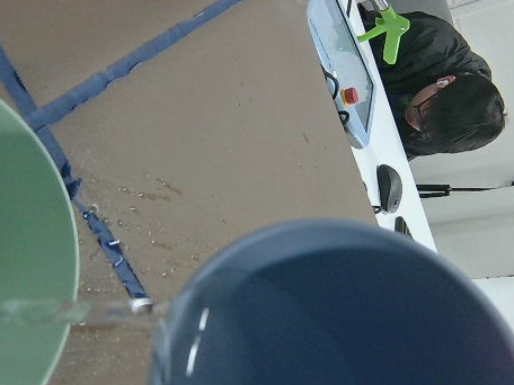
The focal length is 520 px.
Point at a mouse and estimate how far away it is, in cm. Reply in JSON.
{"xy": [388, 178], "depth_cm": 109.3}
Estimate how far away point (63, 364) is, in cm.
22.9
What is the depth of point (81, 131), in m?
0.265
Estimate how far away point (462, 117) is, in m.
1.328
